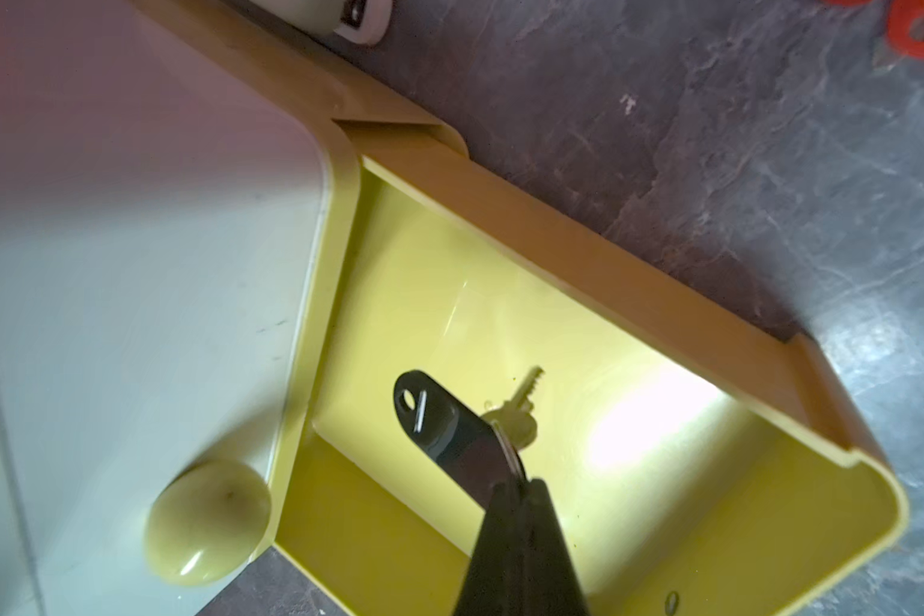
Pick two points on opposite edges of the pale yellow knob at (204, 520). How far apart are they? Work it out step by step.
Physical size ≈ 2.8 cm
Edge pixels: (175, 478), (237, 568)
Size in pixels = √((237 - 175)² + (568 - 478)²) = 109 px
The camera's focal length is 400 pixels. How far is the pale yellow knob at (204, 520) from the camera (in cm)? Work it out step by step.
Distance = focal length × physical size / size in pixels = 400 × 2.8 / 109 = 10.3 cm
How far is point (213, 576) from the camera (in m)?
0.109
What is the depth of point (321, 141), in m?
0.104
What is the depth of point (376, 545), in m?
0.213
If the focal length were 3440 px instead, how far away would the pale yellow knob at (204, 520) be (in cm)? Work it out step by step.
Distance = focal length × physical size / size in pixels = 3440 × 2.8 / 109 = 88.4 cm
